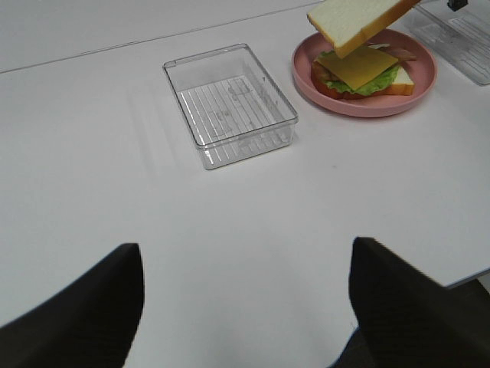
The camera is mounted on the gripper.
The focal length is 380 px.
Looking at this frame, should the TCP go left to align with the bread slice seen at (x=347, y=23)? No.
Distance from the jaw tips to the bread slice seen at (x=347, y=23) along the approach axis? Approximately 42 cm.
